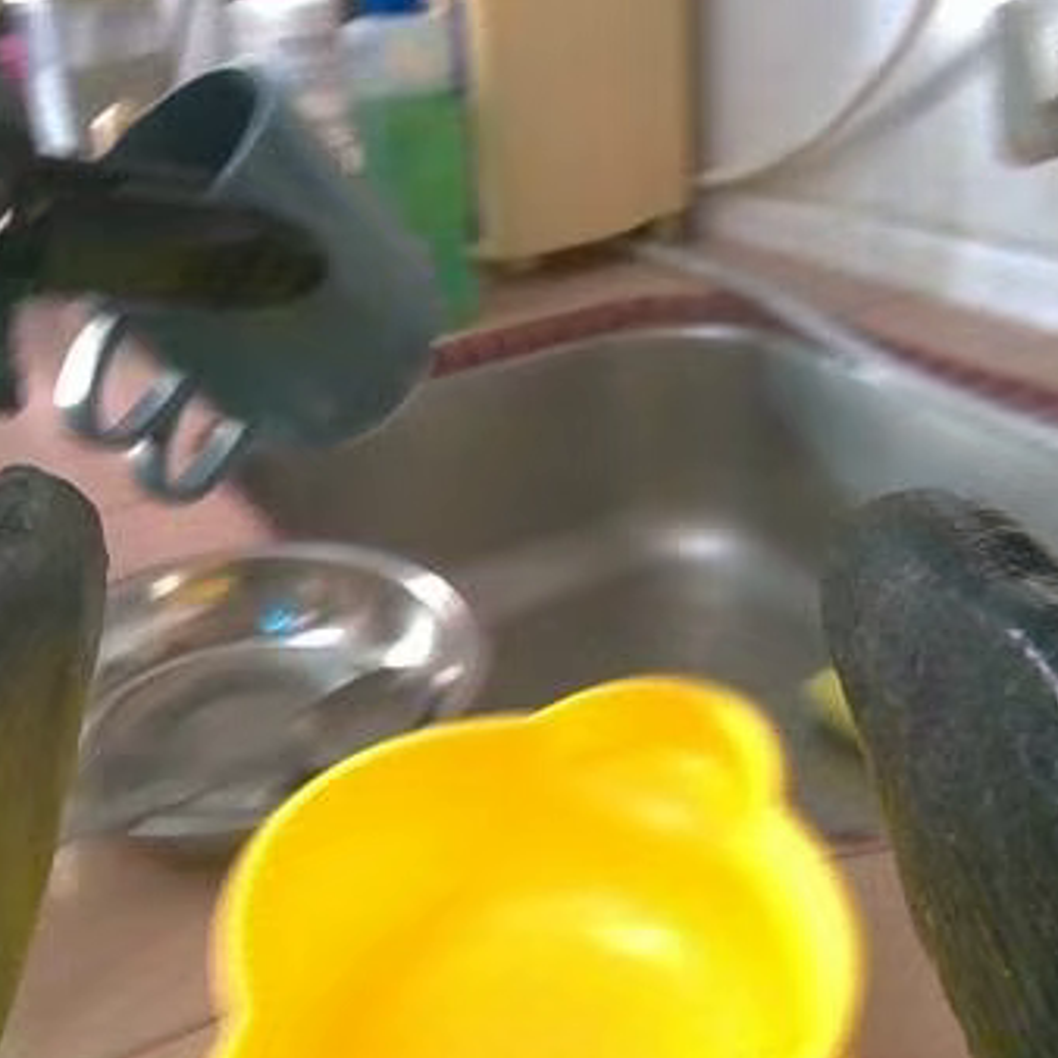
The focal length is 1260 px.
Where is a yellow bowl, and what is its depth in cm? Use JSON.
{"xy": [536, 962], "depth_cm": 25.9}
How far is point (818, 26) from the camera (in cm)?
71.6
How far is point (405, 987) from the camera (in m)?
0.252
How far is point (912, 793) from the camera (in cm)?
8.6
